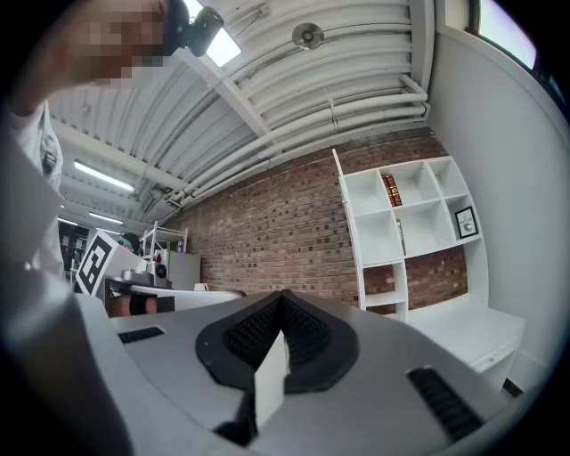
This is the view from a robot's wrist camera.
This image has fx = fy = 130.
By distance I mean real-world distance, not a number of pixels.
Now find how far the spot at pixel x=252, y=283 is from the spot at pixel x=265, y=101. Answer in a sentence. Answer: I get 1.99 meters.
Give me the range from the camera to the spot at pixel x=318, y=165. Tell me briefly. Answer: 1.39 meters or so.
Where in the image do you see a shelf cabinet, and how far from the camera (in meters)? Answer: x=411, y=226, 0.83 meters
